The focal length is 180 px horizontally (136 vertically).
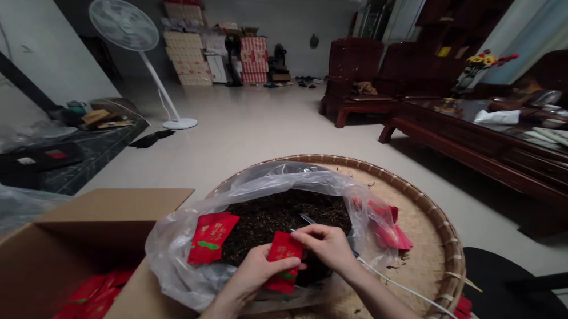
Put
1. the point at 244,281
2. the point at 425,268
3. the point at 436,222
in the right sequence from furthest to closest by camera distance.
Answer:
the point at 436,222 → the point at 425,268 → the point at 244,281

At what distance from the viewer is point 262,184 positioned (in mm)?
423

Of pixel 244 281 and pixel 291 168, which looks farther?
pixel 291 168

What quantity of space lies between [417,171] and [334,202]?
4.293ft

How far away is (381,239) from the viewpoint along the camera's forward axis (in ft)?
1.347

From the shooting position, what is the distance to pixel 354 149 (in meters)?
1.689

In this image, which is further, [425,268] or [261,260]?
[425,268]

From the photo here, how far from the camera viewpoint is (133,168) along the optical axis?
132.8cm

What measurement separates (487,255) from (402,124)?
1.223 m

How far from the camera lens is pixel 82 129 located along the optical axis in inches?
68.36

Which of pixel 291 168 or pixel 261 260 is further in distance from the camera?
pixel 291 168

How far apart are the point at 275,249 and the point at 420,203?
0.489m

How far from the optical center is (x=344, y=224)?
0.425 m

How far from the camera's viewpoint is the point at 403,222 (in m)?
0.509

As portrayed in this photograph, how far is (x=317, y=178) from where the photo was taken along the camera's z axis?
1.549ft

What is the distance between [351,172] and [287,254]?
20.18 inches

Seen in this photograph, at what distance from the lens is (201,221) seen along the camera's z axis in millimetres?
423

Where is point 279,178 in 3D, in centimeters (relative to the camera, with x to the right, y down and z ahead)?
(-1.0, 6.2, 43.6)

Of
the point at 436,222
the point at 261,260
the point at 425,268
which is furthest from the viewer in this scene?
the point at 436,222

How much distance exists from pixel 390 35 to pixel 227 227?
5.070 meters

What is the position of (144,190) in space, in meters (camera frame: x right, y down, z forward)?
(-0.502, 0.150, 0.682)

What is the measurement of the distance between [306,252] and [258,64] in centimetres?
502.2

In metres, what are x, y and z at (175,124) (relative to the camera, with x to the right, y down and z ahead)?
(-1.196, -0.511, 2.097)
